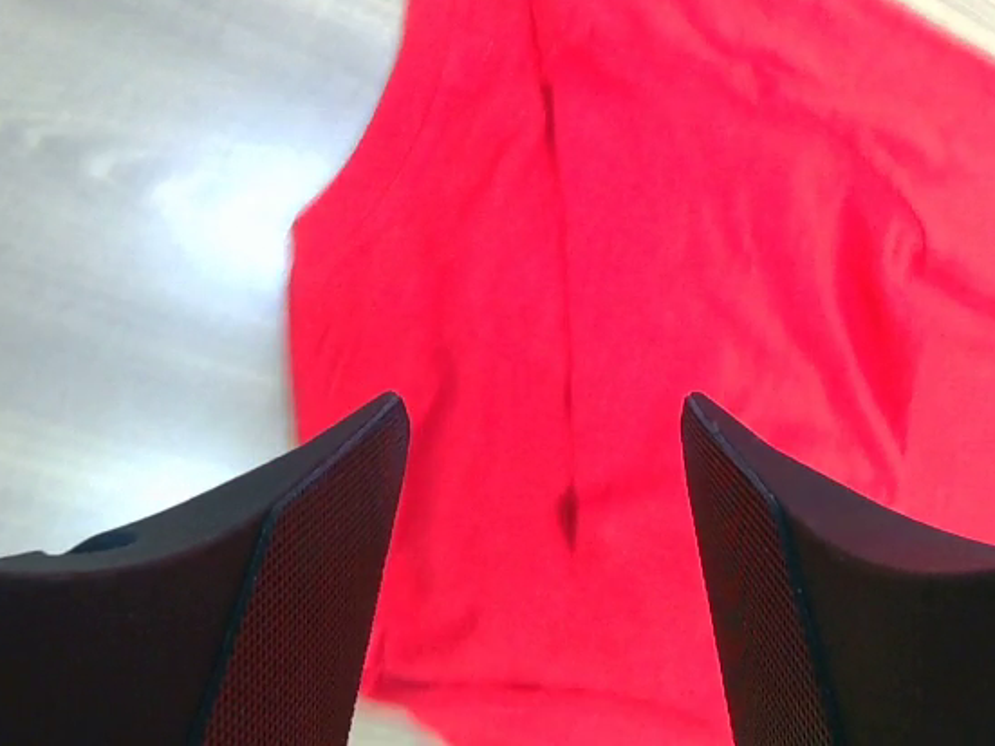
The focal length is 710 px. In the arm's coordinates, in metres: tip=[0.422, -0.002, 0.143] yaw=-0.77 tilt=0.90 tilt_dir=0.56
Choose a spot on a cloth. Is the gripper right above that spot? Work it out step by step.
Cloth: at (663, 163)
Where the gripper would land: (456, 368)
Offset right in the image ≈ 0.085 m
Offset up in the image ≈ 0.083 m
Image right, in the arm's axes = (cos(yaw), sin(yaw)) = (cos(-0.77), sin(-0.77)) = (0.718, -0.696)
Image up, in the arm's axes = (-sin(yaw), cos(yaw)) = (0.696, 0.718)
Move = offset right · image right + offset up · image up = 0.085 · (0.718, -0.696) + 0.083 · (0.696, 0.718) = (0.119, 0.000) m
New position = tip + move = (0.422, -0.002) + (0.119, 0.000) = (0.541, -0.002) m
Distance to move = √(0.119² + 0.000²) = 0.119 m
Lined up (within 0.02 m)? 0.119 ≥ 0.02, so no
